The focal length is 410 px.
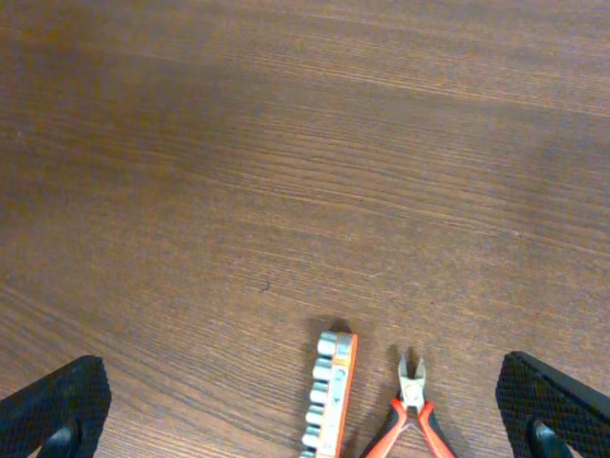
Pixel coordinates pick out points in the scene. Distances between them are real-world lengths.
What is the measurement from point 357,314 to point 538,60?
0.786 ft

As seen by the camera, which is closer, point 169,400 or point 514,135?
point 169,400

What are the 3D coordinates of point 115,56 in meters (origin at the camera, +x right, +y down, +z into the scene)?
(-0.175, -0.159, 0.379)

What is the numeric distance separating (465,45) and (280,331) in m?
0.265

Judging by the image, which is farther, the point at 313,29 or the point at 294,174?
the point at 313,29

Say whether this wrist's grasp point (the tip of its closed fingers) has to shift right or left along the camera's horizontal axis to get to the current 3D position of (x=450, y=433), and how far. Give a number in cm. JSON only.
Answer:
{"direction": "right", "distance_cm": 8.8}

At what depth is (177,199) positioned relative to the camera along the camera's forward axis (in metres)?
0.324

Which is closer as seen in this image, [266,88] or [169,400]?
[169,400]

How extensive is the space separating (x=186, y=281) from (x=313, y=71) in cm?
19.7

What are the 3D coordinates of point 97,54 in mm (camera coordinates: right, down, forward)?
(-193, -163, 383)

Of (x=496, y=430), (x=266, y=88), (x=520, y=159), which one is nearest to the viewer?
(x=496, y=430)

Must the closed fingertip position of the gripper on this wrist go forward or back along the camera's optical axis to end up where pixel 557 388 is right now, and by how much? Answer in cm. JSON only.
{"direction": "back", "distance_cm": 2.1}

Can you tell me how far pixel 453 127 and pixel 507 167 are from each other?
0.160 ft

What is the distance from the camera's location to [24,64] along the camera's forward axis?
1.288 feet

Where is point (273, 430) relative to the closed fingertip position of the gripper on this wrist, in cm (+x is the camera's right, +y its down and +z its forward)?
(-2.0, 9.5, 16.7)

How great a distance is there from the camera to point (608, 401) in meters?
0.068

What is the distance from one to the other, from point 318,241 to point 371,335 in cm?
7.5

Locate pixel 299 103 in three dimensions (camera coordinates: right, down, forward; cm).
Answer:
(-0.5, -10.1, 33.4)

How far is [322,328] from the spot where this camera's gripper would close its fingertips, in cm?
18.5

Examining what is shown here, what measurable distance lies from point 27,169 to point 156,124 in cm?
12.0

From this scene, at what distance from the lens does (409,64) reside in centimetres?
33.0

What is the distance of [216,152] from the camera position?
33.2cm

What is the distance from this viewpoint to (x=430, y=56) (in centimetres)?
32.9

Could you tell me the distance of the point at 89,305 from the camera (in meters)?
0.307

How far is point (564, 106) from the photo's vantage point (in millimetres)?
300

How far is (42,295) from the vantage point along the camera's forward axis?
315 mm

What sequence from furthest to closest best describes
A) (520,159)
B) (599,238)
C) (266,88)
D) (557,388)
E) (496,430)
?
(266,88) → (520,159) → (599,238) → (496,430) → (557,388)
